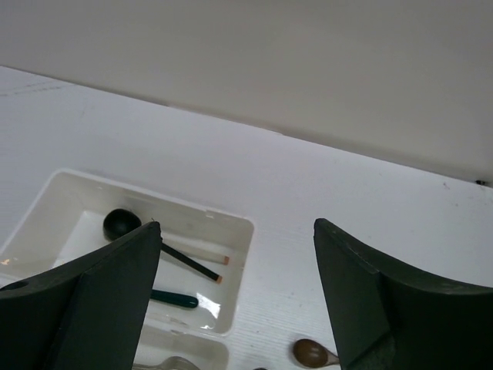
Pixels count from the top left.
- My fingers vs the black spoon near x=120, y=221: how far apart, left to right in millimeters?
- 163 millimeters left, more or less.
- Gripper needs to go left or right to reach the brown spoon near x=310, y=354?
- Looks like right.
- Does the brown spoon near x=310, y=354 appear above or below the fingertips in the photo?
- The brown spoon near x=310, y=354 appears below the fingertips in the photo.
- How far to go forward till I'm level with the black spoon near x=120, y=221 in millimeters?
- Estimated 144 millimeters.
